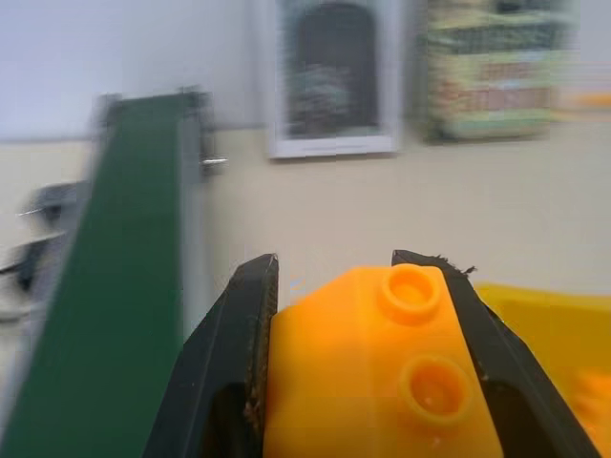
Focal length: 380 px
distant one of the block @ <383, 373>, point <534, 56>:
point <534, 56>
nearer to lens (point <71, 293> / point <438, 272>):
point <438, 272>
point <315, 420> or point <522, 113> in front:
point <315, 420>
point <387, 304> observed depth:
6.8 centimetres
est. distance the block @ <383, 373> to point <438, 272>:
2.4 centimetres
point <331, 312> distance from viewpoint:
7.3 centimetres
